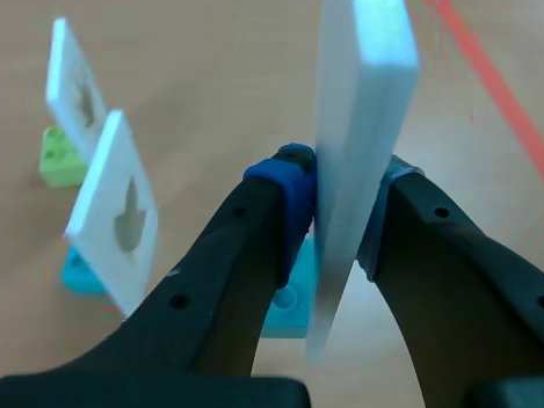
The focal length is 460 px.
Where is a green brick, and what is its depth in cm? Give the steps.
Position in the image: (62, 166)
Edges: (42, 140), (75, 186)
Size in the image = √((75 - 42)² + (186 - 140)²) = 57 px
Actual size ≈ 3.3 cm
Distance from the camera = focal length · actual size / size in the image = 460 · 3.3 / 57 = 26.6 cm
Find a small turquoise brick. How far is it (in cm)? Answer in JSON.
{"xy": [77, 276], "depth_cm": 23.0}
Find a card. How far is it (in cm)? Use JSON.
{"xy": [114, 221], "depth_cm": 19.4}
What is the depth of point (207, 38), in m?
0.373
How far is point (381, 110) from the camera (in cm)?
6.1
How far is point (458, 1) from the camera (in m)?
0.440
